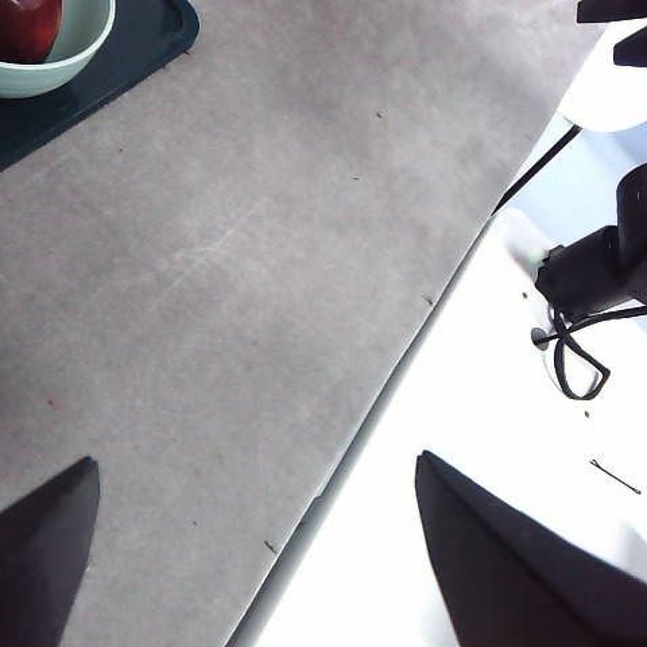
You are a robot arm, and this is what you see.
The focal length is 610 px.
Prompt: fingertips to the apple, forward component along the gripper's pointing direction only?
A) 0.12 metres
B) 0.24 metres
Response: B

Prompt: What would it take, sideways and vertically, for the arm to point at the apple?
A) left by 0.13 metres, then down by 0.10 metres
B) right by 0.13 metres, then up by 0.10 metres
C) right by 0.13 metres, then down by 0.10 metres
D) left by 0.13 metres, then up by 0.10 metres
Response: D

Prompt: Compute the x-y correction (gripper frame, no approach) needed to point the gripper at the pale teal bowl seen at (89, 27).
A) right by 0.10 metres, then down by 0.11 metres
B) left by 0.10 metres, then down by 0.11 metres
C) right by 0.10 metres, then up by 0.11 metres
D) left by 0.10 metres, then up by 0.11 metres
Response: D

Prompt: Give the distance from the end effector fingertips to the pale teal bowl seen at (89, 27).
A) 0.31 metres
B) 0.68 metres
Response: A

